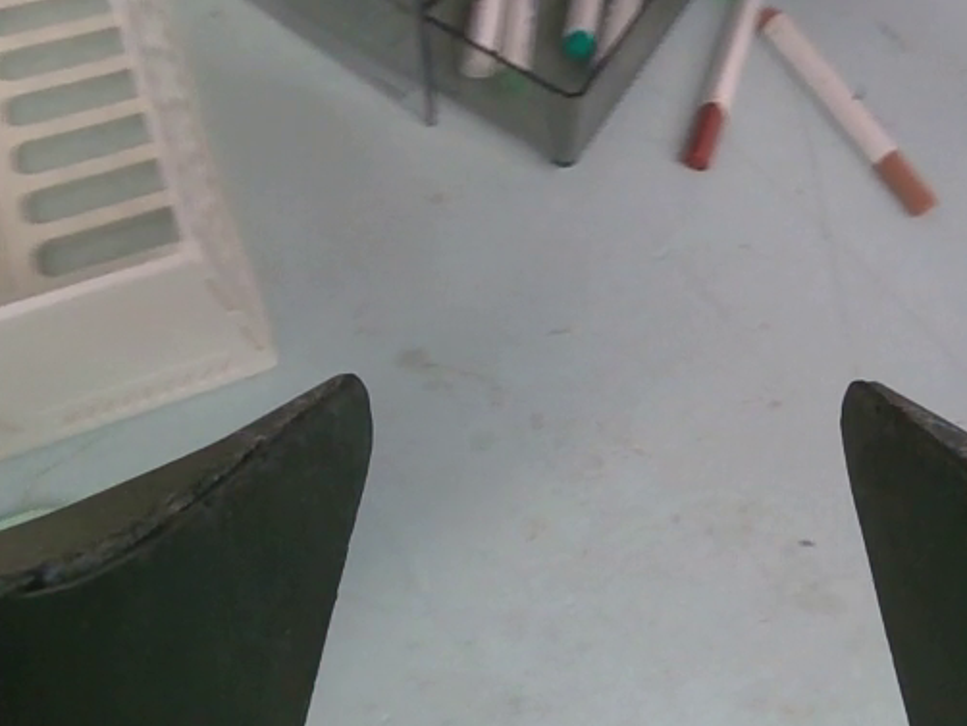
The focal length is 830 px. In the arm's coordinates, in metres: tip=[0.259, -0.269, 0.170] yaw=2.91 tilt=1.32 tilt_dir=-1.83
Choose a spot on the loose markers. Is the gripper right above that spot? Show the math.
Loose markers: at (727, 70)
Spot straight below the gripper: (552, 544)
Error right in the picture ≈ 0.074 m
Error up in the picture ≈ 0.211 m
Picture right, in the arm's axes = (cos(yaw), sin(yaw)) = (cos(2.91), sin(2.91)) = (-0.973, 0.230)
Picture up, in the arm's axes = (-sin(yaw), cos(yaw)) = (-0.230, -0.973)
Move = error right × picture right + error up × picture up = 0.074 × (-0.973, 0.230) + 0.211 × (-0.230, -0.973) = (-0.121, -0.188) m
Target = tip + move = (0.259, -0.269) + (-0.121, -0.188) = (0.138, -0.457) m
Distance to move = √((-0.121)² + (-0.188)²) = 0.224 m
Lined up (within 0.02 m)? 0.224 ≥ 0.02, so no
